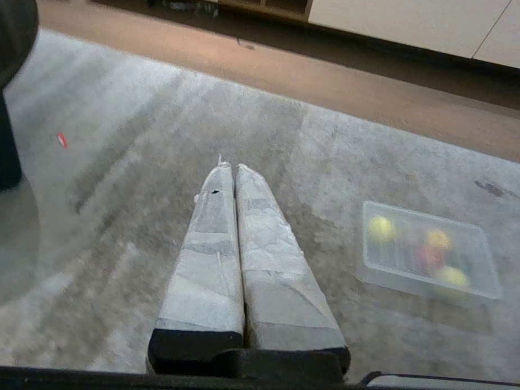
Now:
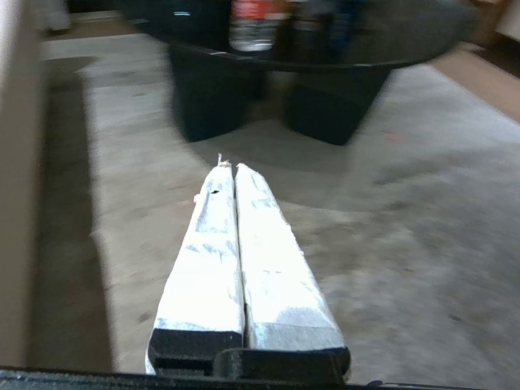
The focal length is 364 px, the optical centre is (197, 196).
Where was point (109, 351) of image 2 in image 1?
out of view
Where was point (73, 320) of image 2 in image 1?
out of view
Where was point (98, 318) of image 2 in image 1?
out of view
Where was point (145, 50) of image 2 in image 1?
out of view
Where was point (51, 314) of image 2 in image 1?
out of view
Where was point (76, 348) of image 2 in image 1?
out of view
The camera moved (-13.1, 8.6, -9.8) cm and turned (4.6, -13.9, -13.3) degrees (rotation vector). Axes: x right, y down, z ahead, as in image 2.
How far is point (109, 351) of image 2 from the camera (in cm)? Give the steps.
In image 1: out of view, so can't triangulate
Estimated depth ≈ 73.1 cm
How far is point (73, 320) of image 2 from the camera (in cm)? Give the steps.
In image 1: out of view, so can't triangulate
Estimated depth ≈ 77.6 cm
